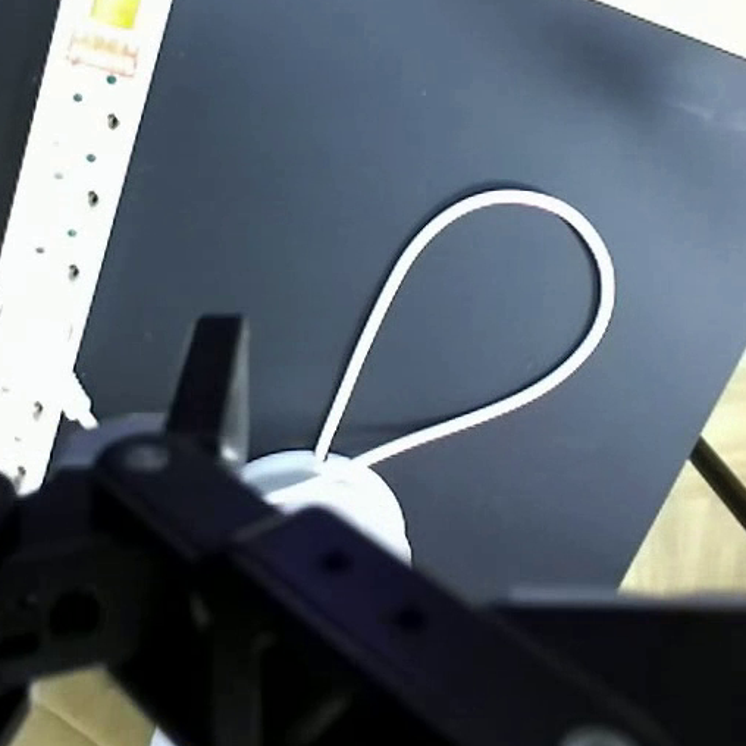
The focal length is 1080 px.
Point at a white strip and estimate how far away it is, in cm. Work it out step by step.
Location: (53, 193)
Opposite edges: (32, 113), (135, 138)
Size in the image = √((135 - 32)² + (138 - 113)²) = 106 px
Actual size ≈ 5.2 cm
Distance = focal length · actual size / size in the image = 1080 · 5.2 / 106 = 53.0 cm
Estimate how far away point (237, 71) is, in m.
0.566
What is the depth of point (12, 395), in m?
0.586
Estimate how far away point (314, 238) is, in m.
0.606
